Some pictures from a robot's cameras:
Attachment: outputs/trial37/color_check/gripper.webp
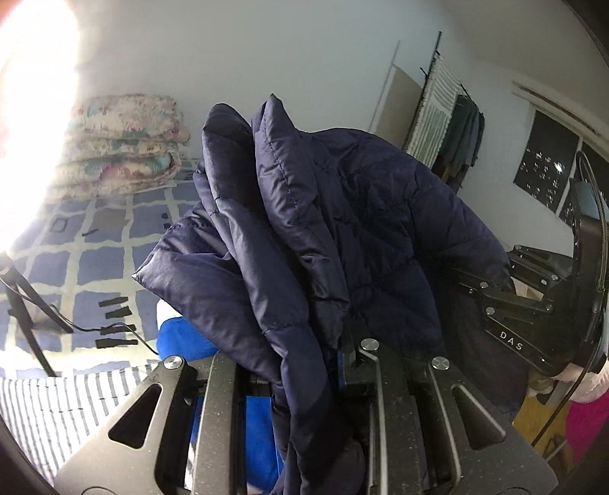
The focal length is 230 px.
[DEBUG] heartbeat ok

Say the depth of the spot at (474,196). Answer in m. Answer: 2.303 m
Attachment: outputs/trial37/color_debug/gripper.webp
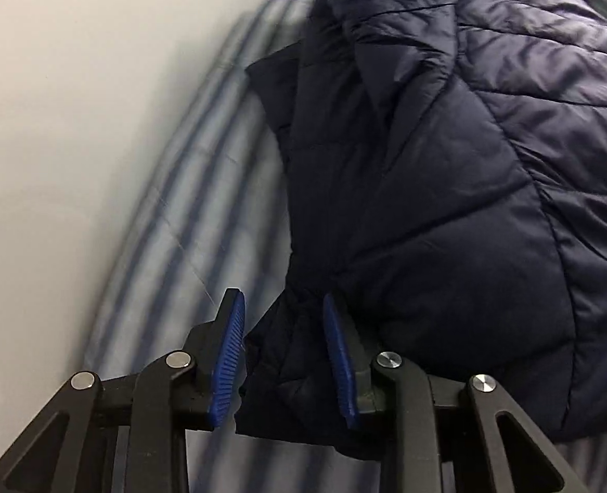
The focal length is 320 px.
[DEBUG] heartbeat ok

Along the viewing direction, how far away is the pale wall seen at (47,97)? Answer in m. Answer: 0.140 m
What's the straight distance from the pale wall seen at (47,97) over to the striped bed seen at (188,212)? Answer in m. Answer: 0.127 m
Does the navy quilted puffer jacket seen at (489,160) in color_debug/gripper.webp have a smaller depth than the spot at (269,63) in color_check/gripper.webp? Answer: Yes
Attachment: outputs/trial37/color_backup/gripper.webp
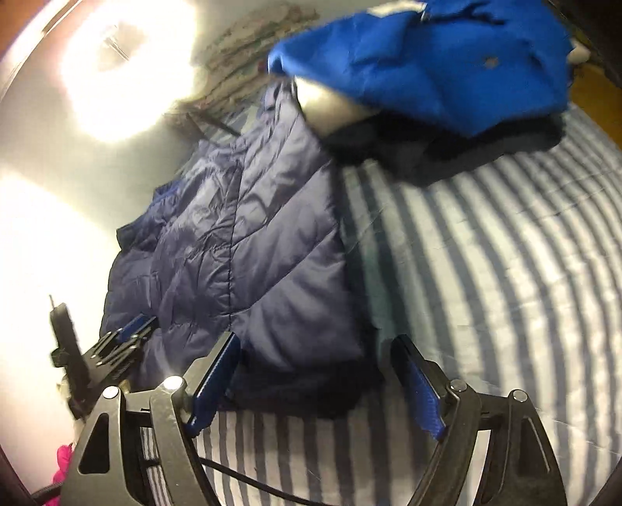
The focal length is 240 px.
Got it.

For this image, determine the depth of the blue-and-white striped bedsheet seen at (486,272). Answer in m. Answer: 0.113 m
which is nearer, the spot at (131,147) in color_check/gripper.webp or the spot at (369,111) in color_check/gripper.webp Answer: The spot at (131,147) in color_check/gripper.webp
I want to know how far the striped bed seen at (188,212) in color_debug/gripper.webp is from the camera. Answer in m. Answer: 0.185 m
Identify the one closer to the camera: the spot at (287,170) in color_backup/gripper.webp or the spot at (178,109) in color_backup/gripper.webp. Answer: The spot at (287,170) in color_backup/gripper.webp
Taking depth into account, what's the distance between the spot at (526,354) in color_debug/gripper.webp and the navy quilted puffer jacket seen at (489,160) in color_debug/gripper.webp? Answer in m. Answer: 0.063 m
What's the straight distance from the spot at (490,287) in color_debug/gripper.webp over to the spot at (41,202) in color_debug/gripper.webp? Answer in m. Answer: 0.240 m
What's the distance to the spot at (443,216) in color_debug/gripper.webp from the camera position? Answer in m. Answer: 0.091 m
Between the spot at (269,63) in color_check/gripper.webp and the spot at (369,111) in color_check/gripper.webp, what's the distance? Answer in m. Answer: 0.948 m
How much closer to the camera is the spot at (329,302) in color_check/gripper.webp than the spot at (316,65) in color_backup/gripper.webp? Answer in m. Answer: 0.047 m
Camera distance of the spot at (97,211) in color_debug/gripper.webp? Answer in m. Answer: 0.212 m
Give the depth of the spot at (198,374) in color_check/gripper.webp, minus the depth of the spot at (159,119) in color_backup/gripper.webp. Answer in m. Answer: -0.702 m
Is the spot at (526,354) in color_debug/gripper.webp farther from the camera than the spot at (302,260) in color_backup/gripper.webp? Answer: No
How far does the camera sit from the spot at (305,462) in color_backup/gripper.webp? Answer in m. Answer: 0.127 m
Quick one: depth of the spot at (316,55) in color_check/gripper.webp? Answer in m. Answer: 1.185 m
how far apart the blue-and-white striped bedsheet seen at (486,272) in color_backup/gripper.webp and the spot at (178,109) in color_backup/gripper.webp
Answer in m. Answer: 0.531 m
